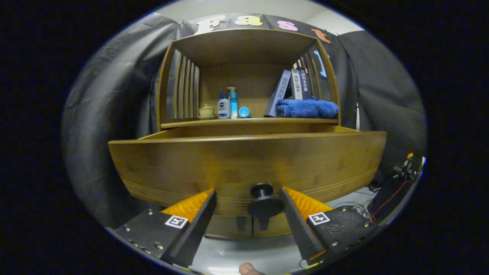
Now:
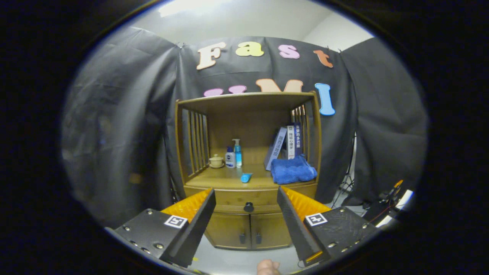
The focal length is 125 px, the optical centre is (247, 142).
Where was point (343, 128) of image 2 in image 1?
[346, 95]
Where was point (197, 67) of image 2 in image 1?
[194, 34]
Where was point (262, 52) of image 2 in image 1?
[261, 23]
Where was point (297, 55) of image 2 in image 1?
[295, 29]
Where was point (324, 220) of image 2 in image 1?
on the gripper
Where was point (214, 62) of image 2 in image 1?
[212, 29]
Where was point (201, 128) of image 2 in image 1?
[192, 77]
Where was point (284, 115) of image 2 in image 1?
[284, 69]
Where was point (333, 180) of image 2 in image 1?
hidden
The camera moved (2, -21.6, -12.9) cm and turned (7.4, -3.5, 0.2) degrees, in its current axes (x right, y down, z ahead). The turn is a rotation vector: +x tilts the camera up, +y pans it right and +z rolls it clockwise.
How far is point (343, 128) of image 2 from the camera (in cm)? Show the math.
Same point in image 1: (346, 95)
Lens distortion: too large to triangulate
Estimated depth ≈ 81.1 cm
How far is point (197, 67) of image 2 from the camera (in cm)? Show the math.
Same point in image 1: (194, 34)
Lens distortion: too large to triangulate
Estimated depth ≈ 82.4 cm
